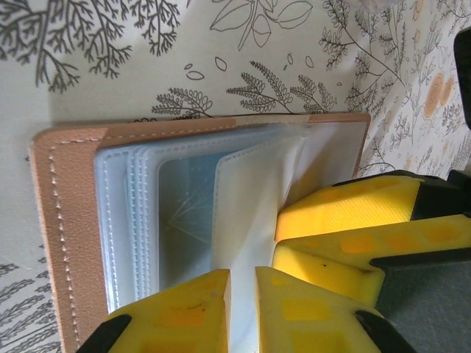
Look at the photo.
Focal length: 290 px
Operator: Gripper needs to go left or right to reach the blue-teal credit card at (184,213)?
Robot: I'm going with left.
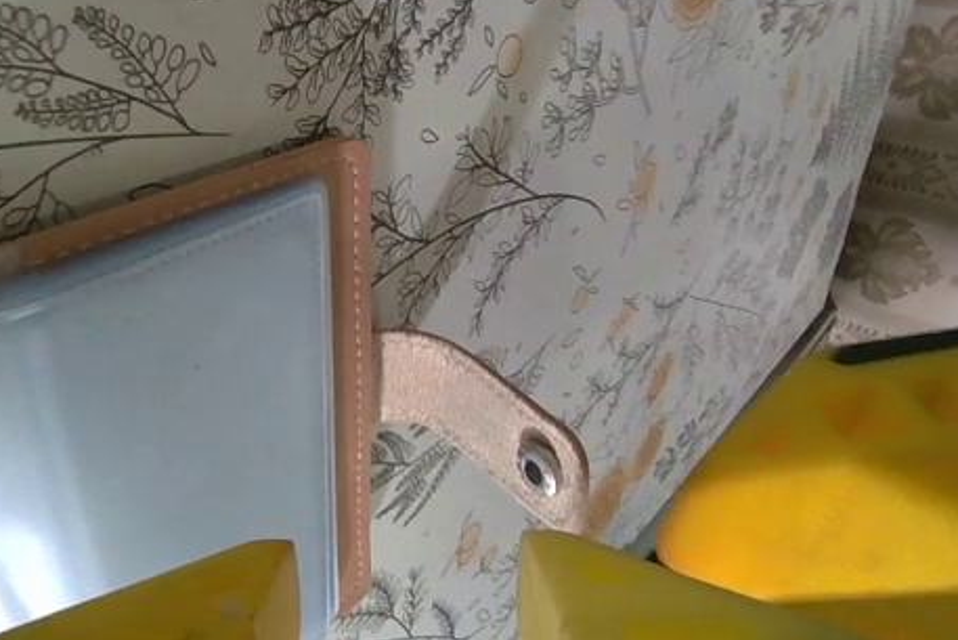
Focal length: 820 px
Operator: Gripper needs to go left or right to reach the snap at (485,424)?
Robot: I'm going with right.
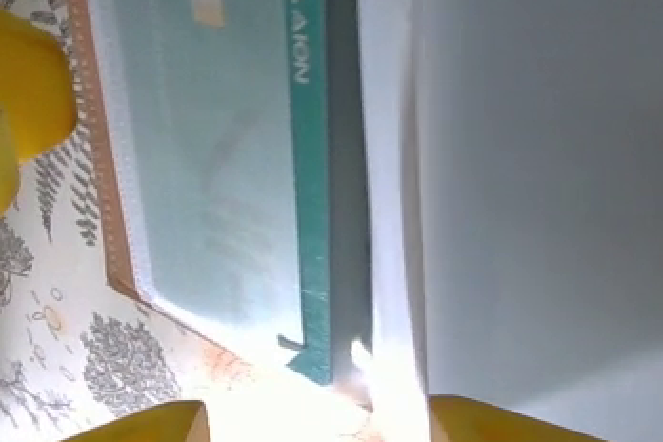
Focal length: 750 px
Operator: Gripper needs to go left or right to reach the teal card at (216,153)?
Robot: I'm going with left.
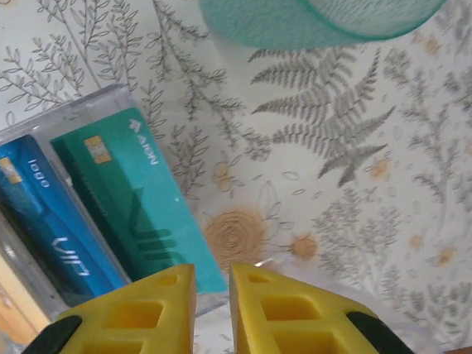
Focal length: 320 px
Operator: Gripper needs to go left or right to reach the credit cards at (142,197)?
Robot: I'm going with left.
